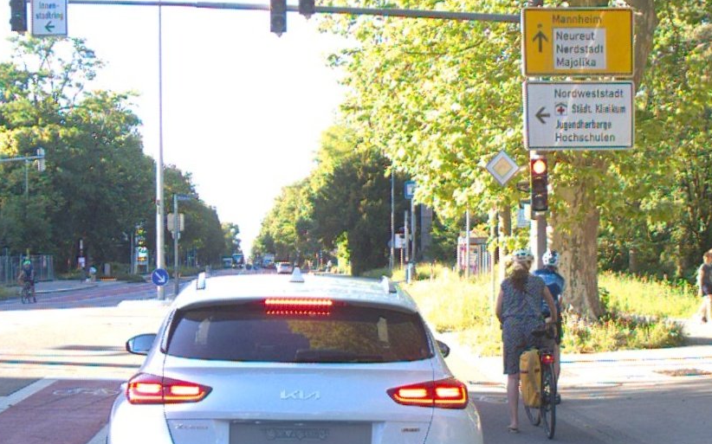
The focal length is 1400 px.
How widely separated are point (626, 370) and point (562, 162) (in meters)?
5.44

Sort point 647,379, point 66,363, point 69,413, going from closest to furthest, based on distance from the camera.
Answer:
point 69,413 < point 647,379 < point 66,363

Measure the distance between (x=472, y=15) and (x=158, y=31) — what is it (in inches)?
925

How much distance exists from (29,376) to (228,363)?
1360cm

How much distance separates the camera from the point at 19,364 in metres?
21.1

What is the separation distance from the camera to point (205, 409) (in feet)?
20.0

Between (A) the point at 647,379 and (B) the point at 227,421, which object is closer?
(B) the point at 227,421

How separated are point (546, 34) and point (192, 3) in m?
5.69

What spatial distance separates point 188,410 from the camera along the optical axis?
607 cm

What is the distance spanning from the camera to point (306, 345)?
20.3 ft

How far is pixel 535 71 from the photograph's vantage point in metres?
22.4

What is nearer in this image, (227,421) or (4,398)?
(227,421)

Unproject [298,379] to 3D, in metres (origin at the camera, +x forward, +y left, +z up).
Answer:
(6.08, 0.25, -0.66)

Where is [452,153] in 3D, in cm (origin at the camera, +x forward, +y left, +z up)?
(2412, -166, 112)

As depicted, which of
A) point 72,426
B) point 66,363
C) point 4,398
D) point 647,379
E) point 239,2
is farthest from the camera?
point 239,2

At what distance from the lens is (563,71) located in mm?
22481

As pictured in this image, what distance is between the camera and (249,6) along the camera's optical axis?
2264 centimetres

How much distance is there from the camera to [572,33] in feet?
73.9

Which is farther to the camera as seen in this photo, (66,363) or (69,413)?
(66,363)

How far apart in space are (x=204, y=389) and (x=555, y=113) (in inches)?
665

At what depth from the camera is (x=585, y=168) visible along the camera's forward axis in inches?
1023

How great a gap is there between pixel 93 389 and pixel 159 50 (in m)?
31.7

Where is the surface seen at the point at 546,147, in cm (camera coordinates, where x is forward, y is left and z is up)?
(2238, -302, 113)
